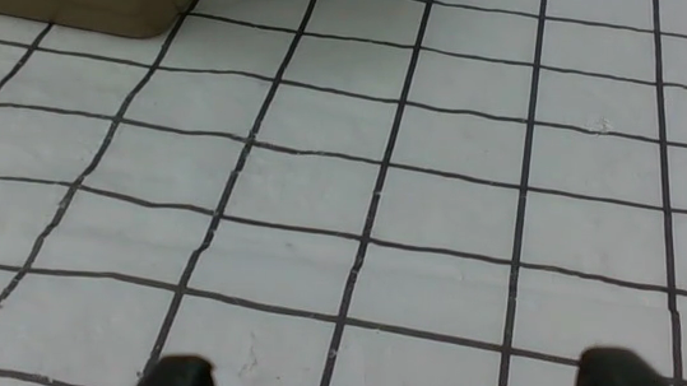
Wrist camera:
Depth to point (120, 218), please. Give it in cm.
36.8
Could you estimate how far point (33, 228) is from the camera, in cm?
36.2
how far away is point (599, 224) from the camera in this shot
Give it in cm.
37.8
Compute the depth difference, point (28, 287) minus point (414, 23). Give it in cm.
-13.2
